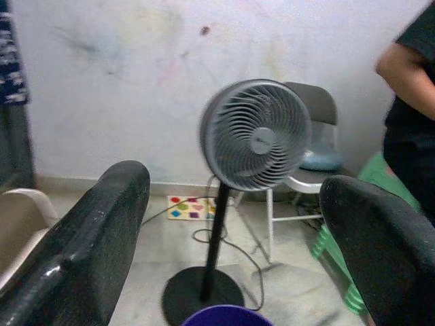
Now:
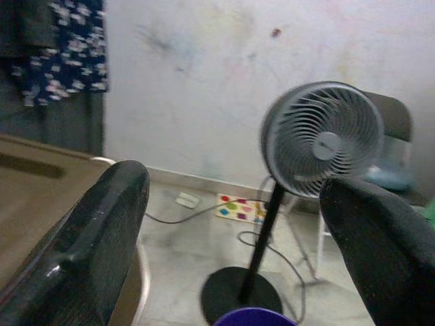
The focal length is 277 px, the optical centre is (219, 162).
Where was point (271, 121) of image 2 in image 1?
[207, 121]
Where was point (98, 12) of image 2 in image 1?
[2, 14]
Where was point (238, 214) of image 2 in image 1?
[190, 214]
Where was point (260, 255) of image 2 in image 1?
[216, 251]
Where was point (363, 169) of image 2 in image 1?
[299, 157]
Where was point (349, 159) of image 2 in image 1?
[284, 151]
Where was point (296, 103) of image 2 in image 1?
[228, 103]
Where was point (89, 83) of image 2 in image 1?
[3, 96]
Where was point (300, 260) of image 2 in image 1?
[255, 248]
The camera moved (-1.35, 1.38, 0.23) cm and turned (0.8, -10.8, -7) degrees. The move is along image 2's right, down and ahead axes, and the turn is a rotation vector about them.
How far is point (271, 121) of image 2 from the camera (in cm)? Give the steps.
In image 1: (207, 121)
Lens distortion: small
Corrected for the turn = (207, 121) rotated by (-0.8, 10.8, 7) degrees = (264, 127)
Disparity in x = 264 - 271 = -7 px, too small to triangulate
Depth ≈ 56.0 cm
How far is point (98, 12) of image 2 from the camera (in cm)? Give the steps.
In image 1: (2, 14)
Lens distortion: small
Corrected for the turn = (2, 14) rotated by (-0.8, 10.8, 7) degrees = (93, 15)
Disparity in x = 93 - 98 = -5 px, too small to triangulate
Depth ≈ 90.4 cm
